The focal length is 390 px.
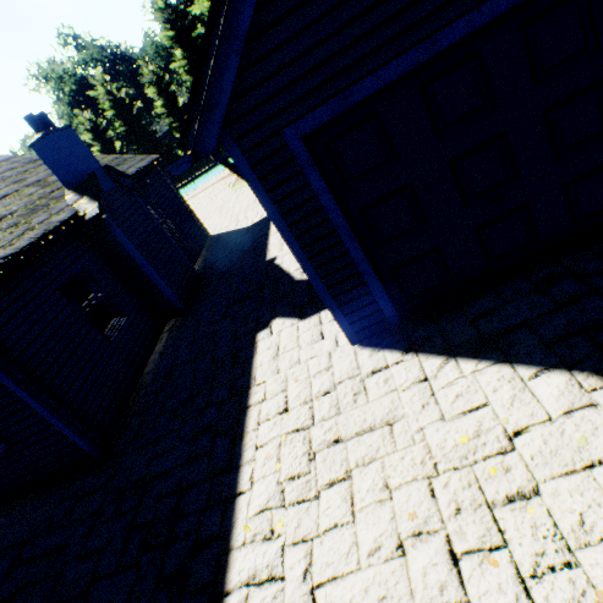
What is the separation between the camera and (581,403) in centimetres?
355

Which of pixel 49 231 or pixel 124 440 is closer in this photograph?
pixel 124 440

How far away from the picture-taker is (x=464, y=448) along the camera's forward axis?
3.77 m

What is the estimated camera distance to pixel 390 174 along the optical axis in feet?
14.7

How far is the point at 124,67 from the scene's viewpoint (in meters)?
60.6

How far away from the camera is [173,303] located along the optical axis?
32.9 ft

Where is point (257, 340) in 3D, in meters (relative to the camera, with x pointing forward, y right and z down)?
(7.18, -0.82, 0.69)

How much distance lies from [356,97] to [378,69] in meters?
0.33

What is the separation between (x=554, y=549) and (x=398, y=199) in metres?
3.45

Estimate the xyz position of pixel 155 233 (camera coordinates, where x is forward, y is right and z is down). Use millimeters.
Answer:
(10548, -4038, -1919)

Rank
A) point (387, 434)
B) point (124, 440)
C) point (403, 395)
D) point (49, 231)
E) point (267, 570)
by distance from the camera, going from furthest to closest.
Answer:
point (49, 231) → point (124, 440) → point (403, 395) → point (387, 434) → point (267, 570)

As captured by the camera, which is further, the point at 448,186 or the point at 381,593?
the point at 448,186

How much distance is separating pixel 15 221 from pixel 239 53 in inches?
267

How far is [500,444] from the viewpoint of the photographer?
11.9 feet

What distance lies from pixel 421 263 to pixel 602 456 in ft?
8.72

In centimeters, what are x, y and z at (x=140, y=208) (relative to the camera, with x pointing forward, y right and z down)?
(1033, -441, -256)

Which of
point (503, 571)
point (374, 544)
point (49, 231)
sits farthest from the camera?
point (49, 231)

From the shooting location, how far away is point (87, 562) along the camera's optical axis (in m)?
5.12

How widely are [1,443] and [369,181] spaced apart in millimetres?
7926

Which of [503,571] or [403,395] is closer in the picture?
[503,571]

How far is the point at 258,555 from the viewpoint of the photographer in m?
4.00

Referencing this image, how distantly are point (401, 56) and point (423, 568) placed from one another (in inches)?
179

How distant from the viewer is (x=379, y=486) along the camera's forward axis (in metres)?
3.90
